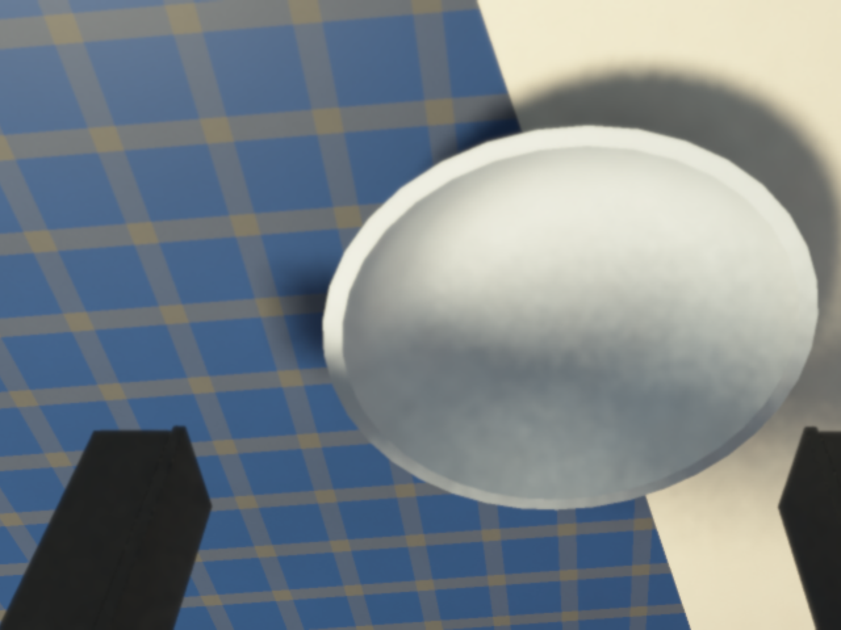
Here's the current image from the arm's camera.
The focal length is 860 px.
Gripper aimed at pixel (828, 339), within 5 cm? True or false? false
How far do I shift left or right to line up with the bowl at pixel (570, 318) (cm)? 1.4 cm right
Robot, is pixel (772, 570) under 6.4 cm from your finger tips? True or false? false
Given the gripper's current pointing direction, how far ahead of the fingertips is pixel (828, 339) (cm)? 4.4 cm
Distance from the jaw tips to the bowl along the approach axis (cm)? 3.8 cm
